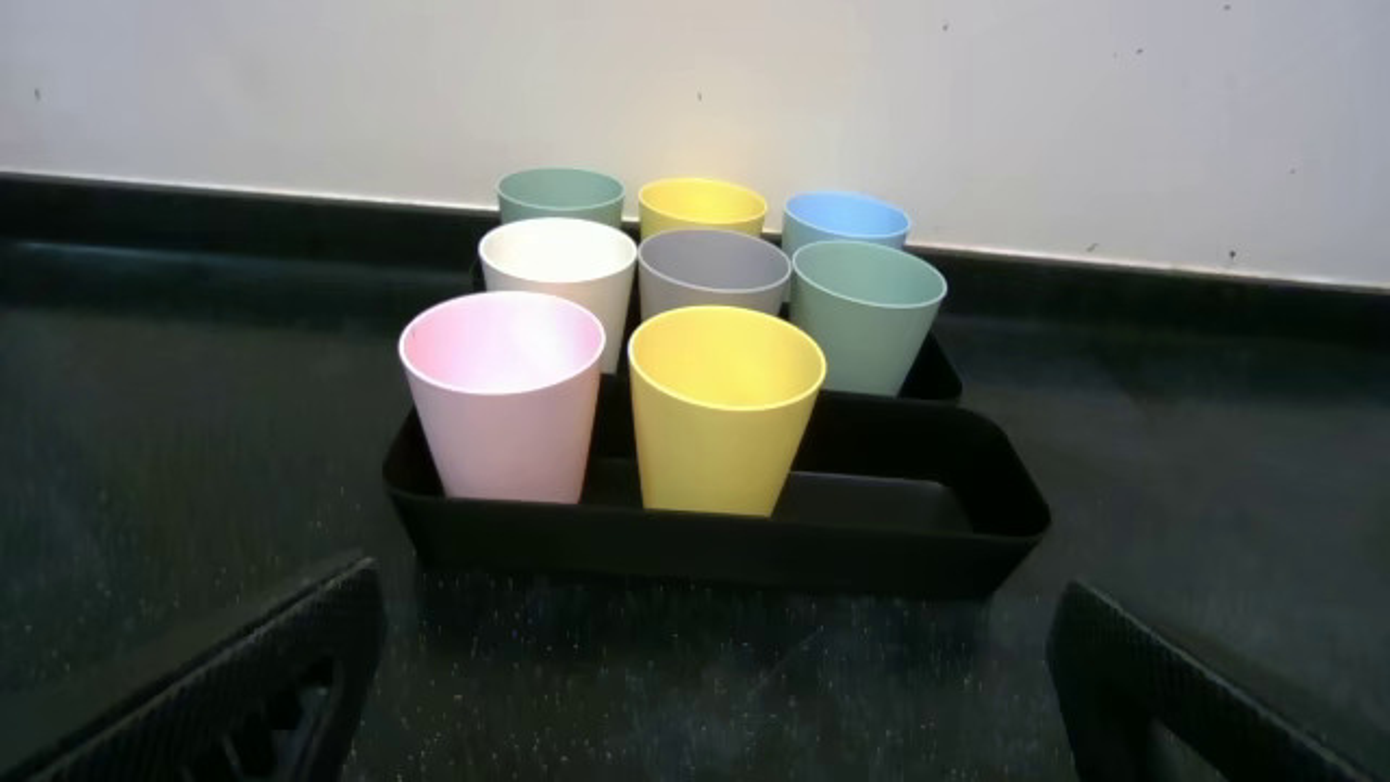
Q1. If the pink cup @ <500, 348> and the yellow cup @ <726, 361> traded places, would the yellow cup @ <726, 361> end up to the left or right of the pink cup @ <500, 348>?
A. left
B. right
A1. A.

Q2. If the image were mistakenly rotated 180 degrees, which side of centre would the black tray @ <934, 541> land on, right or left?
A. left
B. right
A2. A.

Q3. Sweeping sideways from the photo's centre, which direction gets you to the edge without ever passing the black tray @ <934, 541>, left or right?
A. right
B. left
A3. B.

